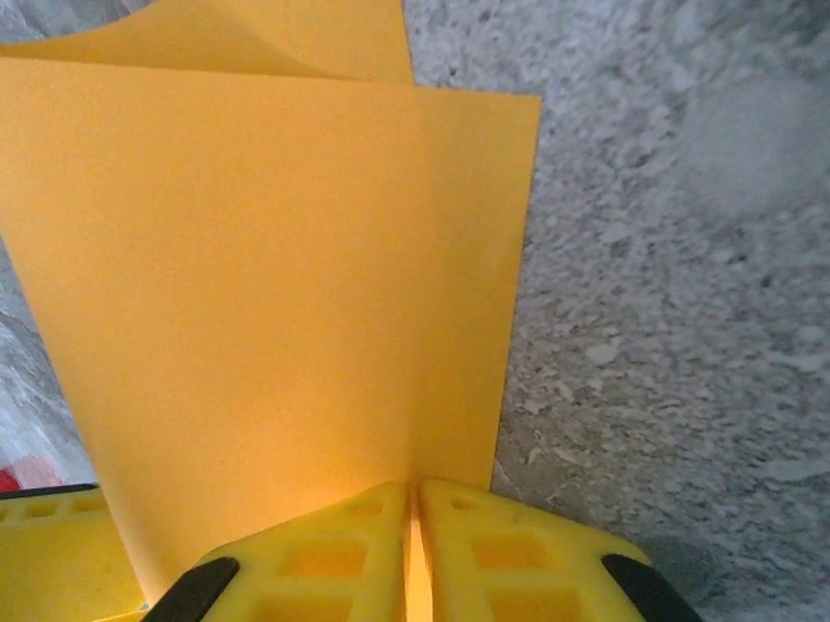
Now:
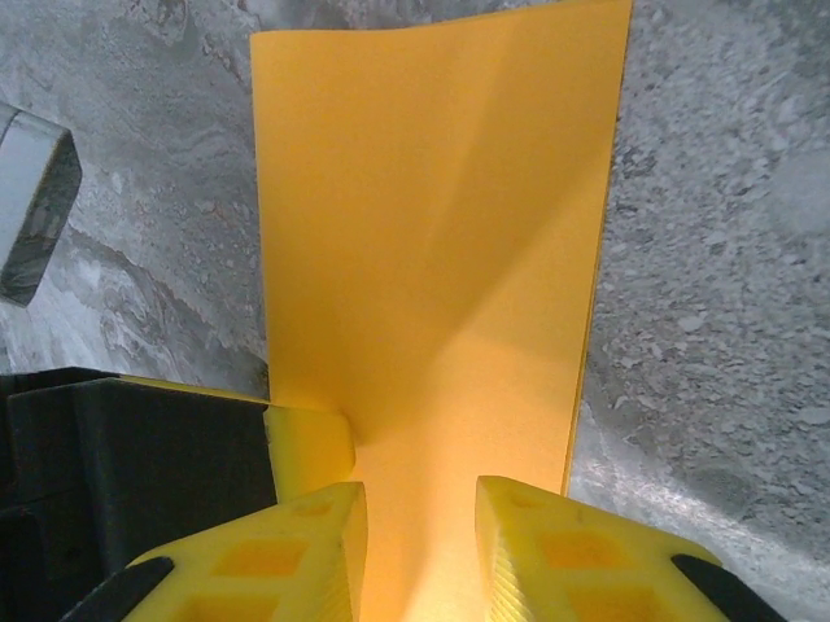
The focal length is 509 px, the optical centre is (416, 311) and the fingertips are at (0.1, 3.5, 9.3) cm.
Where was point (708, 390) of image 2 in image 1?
[640, 440]
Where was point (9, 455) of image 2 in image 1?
out of view
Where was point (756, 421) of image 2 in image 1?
[708, 478]
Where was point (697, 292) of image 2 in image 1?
[603, 311]
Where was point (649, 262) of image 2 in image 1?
[533, 274]
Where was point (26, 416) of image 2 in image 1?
out of view
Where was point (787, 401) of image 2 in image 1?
[746, 452]
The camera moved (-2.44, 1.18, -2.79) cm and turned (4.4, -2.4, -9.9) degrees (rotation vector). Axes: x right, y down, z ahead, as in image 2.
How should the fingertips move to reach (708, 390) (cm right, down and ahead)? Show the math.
Match in image 1: (640, 440)
Lens distortion: small
Corrected for the turn = (640, 440) rotated by (-4.4, 2.4, 9.9) degrees = (642, 526)
Parallax in y = 526 - 390 = 136 px
Pixels from centre = 526 - 311 = 215 px
Depth = (focal length · move down - pixels from centre · move ahead) / parallax = (509 · 1.18 - 215 · (-2.79)) / 136 = (600.62 - (-599.85)) / 136 = 1200.47 / 136 = 8.8 cm
Right of the camera = (x - centre x) · depth / focal length = (708 - 416) · 8.8 / 509 = 5.0 cm
Down from the camera = (y - centre y) · depth / focal length = (390 - 311) · 8.8 / 509 = 1.4 cm
From the fingertips = (right, down, depth) - fingertips = (5.0, 1.4, 8.8) - (0.1, 3.5, 9.3) = (4.9, -2.1, -0.5) cm
Between the fingers? no
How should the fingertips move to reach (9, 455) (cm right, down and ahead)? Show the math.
Match in image 1: out of view, so can't triangulate
Depth ≈ 9.2 cm
Right of the camera = (x - centre x) · depth / focal length = (9 - 416) · 9.2 / 509 = -7.4 cm
Down from the camera = (y - centre y) · depth / focal length = (455 - 311) · 9.2 / 509 = 2.6 cm
From the fingertips = (right, down, depth) - fingertips = (-7.4, 2.6, 9.2) - (0.1, 3.5, 9.3) = (-7.5, -0.9, -0.1) cm
Between the fingers? no
